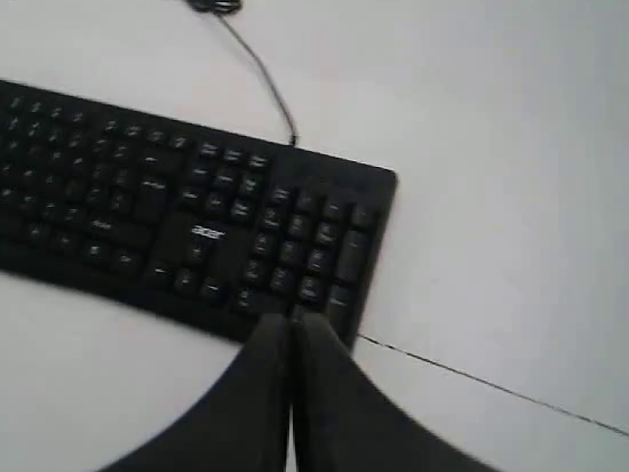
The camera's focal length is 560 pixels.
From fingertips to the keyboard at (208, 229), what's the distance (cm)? About 27.5 cm from the keyboard at (208, 229).
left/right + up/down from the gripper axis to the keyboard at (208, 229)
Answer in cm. The gripper should go 5.0 cm left and 6.4 cm down.
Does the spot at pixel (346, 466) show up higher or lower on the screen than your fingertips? In the photo, the spot at pixel (346, 466) appears lower than the fingertips.
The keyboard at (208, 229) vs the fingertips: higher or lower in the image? The keyboard at (208, 229) is higher in the image.
